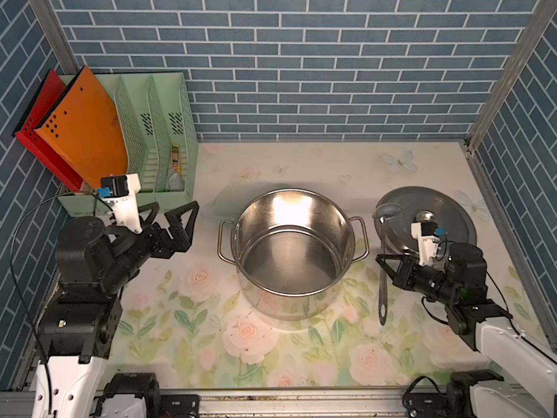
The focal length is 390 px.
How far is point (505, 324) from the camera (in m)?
0.60
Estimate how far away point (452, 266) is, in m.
0.69
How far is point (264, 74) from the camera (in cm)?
107.3
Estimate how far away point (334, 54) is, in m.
1.03
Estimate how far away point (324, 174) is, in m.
1.15
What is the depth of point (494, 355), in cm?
58.5
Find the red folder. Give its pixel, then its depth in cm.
(53, 86), 91.7 cm
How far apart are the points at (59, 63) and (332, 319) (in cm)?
93.8
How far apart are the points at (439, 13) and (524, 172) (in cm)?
47.7
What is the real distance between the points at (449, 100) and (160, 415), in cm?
109.0
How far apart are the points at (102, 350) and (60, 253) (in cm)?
13.3
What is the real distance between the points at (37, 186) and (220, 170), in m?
0.47
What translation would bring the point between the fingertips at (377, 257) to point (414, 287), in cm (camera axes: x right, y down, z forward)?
5.0, 4.0, -9.1
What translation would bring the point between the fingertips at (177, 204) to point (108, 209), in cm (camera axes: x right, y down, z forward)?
-7.0, -0.1, -11.8
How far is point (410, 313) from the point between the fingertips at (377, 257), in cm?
16.1
